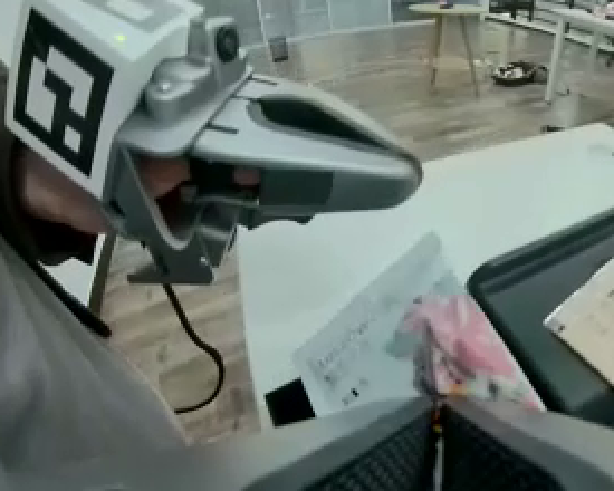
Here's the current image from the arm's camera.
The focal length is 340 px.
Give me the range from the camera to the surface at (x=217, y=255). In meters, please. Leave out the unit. 0.198
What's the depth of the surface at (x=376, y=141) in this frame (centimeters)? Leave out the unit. 16.6
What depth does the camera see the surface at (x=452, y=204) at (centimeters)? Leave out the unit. 33.3
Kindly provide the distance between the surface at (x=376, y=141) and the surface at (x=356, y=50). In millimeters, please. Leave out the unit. 4378
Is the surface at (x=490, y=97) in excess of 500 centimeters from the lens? No
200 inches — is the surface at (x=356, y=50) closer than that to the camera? Yes
